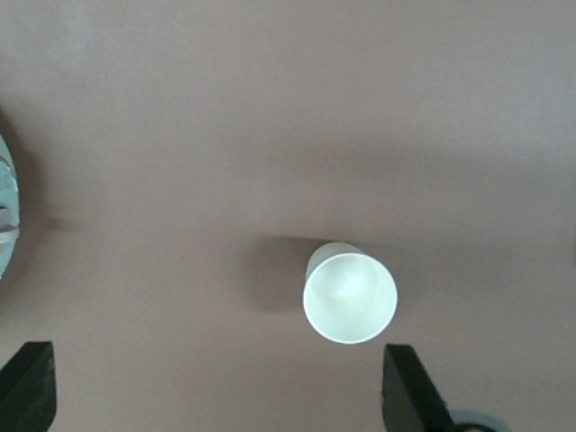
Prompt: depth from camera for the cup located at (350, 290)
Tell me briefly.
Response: Depth: 53.7 cm.

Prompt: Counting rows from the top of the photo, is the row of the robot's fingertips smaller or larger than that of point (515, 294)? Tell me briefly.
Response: The row number is larger for the robot's fingertips.

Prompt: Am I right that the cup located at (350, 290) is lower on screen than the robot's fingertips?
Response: No.

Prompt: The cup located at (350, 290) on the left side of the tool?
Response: no

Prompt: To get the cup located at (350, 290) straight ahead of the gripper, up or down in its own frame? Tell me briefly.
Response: Shift down.

